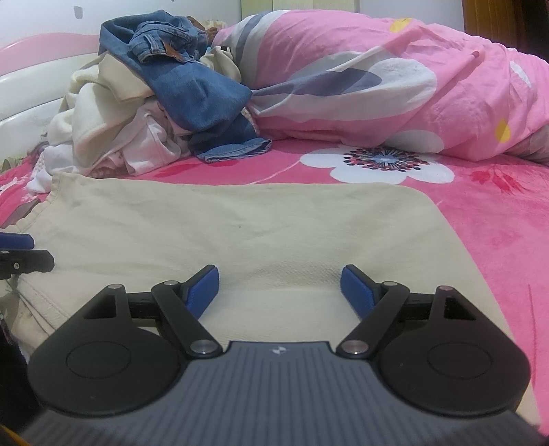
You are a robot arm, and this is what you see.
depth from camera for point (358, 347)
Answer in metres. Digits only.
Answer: 0.057
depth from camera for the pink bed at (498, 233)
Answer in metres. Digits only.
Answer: 0.188
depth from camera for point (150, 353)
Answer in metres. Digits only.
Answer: 0.051
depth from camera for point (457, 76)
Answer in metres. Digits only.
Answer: 0.330
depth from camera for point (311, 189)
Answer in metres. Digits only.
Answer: 0.233
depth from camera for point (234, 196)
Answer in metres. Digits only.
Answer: 0.233
